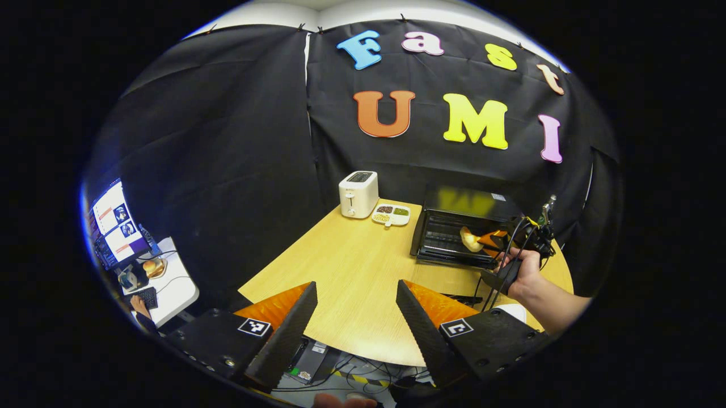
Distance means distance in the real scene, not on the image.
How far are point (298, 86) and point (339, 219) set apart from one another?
2.600 feet

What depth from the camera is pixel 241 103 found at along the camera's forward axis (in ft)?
1.678

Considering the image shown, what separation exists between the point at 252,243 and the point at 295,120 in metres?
0.710

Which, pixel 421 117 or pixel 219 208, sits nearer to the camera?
pixel 219 208

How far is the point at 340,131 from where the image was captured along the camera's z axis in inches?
33.71

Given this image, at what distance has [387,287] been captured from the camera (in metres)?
0.411

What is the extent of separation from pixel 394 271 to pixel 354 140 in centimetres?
72.3

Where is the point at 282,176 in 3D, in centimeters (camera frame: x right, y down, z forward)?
(-38.3, -17.3, 80.3)

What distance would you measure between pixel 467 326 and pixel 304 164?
95.7 cm

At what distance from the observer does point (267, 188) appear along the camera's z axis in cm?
75.8

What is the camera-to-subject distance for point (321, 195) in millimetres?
1049

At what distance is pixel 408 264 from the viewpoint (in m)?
0.481

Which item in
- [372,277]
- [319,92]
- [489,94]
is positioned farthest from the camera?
[319,92]

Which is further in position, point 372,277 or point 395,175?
point 395,175

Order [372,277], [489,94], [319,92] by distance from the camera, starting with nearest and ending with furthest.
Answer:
[372,277], [489,94], [319,92]

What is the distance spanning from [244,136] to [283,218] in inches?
19.64

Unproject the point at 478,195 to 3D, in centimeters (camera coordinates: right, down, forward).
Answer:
(37.9, -4.7, 49.7)

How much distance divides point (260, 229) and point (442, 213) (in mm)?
773

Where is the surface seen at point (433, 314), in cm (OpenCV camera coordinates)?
(4.4, 7.4, 8.7)

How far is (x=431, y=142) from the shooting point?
2.518ft

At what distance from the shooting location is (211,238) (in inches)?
21.86

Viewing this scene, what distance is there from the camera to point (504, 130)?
0.599 metres

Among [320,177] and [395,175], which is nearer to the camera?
[395,175]
